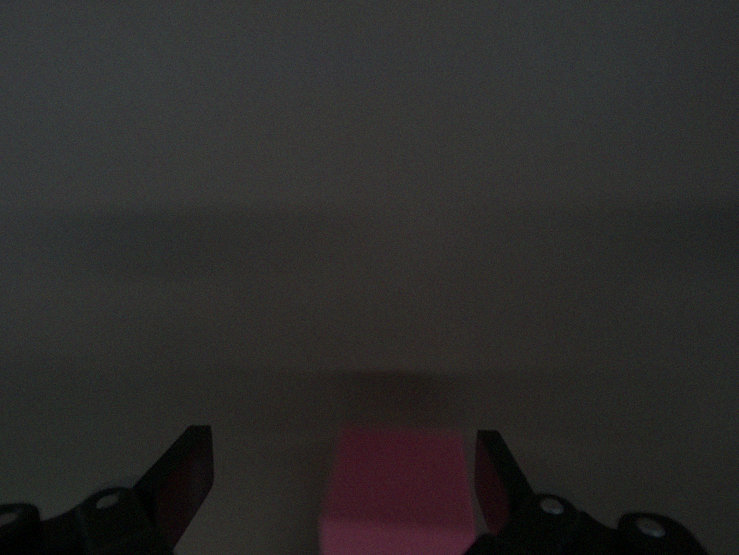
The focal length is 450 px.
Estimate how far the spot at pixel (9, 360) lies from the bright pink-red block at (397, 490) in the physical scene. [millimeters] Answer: 204
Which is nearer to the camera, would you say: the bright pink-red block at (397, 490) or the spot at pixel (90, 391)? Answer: bright pink-red block at (397, 490)
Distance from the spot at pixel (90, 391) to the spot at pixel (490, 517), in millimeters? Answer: 203
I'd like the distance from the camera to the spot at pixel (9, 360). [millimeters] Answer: 225
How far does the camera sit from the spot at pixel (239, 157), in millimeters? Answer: 184
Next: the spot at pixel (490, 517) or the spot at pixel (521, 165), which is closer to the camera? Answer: spot at pixel (490, 517)
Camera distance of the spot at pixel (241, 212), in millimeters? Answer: 191
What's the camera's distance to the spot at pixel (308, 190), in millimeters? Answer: 186
